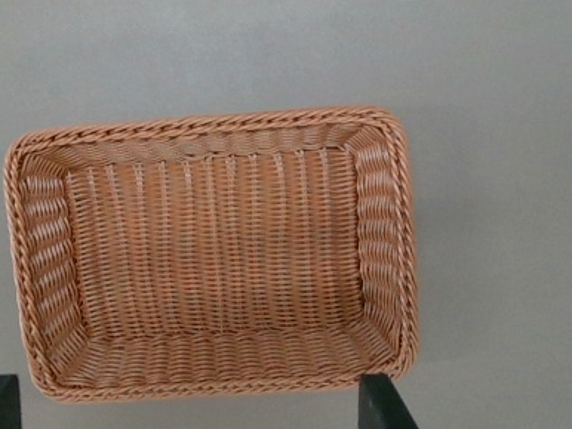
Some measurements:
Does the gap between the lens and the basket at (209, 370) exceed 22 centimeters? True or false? True.
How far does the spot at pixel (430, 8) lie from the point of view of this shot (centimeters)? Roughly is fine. About 53 centimeters.
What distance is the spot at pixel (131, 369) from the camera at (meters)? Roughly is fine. About 0.52 meters.
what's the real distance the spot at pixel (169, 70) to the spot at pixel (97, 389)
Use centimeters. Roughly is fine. About 29 centimeters.
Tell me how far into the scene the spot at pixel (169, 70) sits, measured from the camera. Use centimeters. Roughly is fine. About 52 centimeters.
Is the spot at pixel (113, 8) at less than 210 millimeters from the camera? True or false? False.
